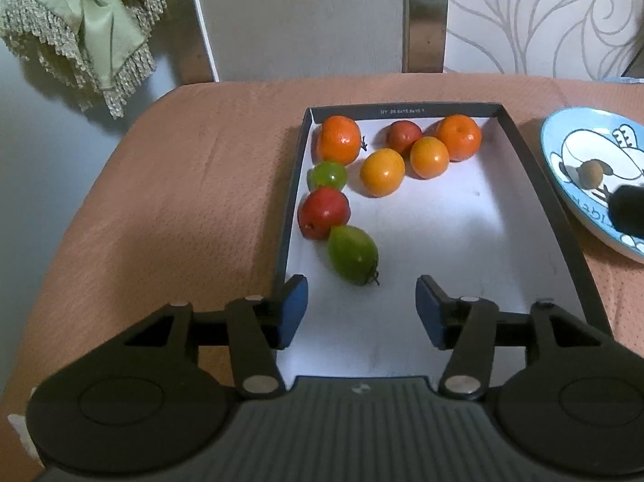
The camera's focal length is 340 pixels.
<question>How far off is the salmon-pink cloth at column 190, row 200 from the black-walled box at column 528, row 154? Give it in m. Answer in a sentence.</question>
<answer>Going straight from the black-walled box at column 528, row 154 to the salmon-pink cloth at column 190, row 200 covers 0.282 m.</answer>
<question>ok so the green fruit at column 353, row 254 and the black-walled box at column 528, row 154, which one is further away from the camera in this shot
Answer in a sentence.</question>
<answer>Depth comparison of the green fruit at column 353, row 254 and the black-walled box at column 528, row 154: the farther is the black-walled box.</answer>
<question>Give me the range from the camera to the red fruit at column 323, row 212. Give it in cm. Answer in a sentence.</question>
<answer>Along the camera's viewing axis, the red fruit at column 323, row 212 is 22.0 cm out.</answer>
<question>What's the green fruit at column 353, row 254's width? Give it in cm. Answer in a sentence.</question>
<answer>Measured across, the green fruit at column 353, row 254 comes to 3.0 cm.</answer>
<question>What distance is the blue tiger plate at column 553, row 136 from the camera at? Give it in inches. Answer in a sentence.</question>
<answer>In camera coordinates, the blue tiger plate at column 553, row 136 has a depth of 11.2 in.</answer>
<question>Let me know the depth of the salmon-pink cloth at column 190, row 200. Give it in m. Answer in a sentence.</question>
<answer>The distance between the lens and the salmon-pink cloth at column 190, row 200 is 0.271 m.</answer>
